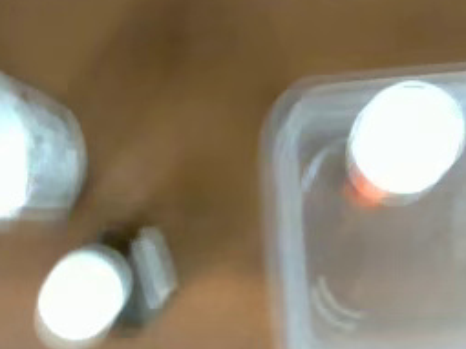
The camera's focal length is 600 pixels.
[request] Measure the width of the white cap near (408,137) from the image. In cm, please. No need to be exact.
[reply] I'd put it at 4 centimetres.
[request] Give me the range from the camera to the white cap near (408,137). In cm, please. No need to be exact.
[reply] The depth is 21 centimetres.
